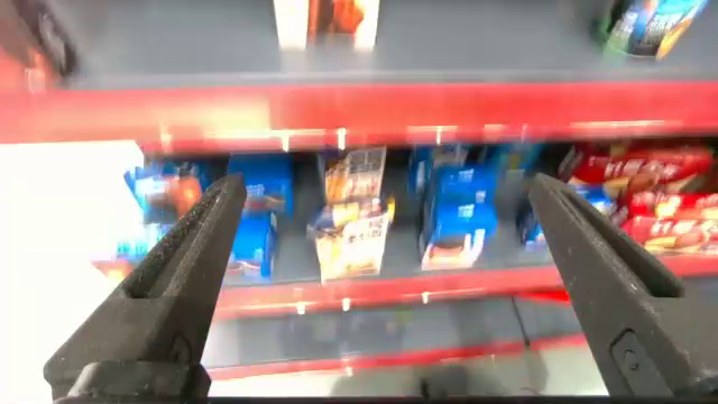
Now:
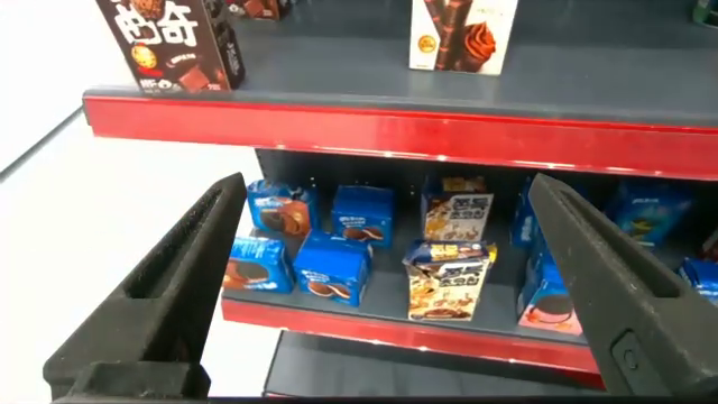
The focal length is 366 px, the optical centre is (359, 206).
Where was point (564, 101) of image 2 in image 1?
[438, 65]
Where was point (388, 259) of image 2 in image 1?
[293, 223]
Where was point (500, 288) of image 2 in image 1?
[402, 233]
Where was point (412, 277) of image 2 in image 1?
[318, 240]
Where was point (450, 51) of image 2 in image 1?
[320, 14]
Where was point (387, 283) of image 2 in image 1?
[296, 245]
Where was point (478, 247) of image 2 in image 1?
[377, 201]
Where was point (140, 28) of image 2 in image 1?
out of view
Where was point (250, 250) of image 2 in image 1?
[142, 239]
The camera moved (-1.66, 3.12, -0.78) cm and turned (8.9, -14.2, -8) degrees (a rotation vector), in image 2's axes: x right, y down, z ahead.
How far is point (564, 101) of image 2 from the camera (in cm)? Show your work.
In image 1: (438, 65)
Lens distortion: small
Corrected for the turn = (438, 65) rotated by (-8.9, 14.2, 8) degrees = (551, 136)
Disparity in y = 136 - 101 = 35 px
Pixels from centre = 136 - 206 = -70 px
Depth = (focal length · move down - pixels from centre · move ahead) / disparity = (366 · 3.12 - (-70) · (-0.78)) / 35 = (1141.92 - 54.6) / 35 = 1087.32 / 35 = 31.1 cm
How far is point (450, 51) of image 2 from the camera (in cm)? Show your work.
In image 1: (320, 14)
Lens distortion: small
Corrected for the turn = (320, 14) rotated by (-8.9, 14.2, 8) degrees = (433, 83)
Disparity in y = 83 - 51 = 32 px
Pixels from centre = 83 - 206 = -123 px
Depth = (focal length · move down - pixels from centre · move ahead) / disparity = (366 · 3.12 - (-123) · (-0.78)) / 32 = (1141.92 - 95.94) / 32 = 1045.98 / 32 = 32.7 cm
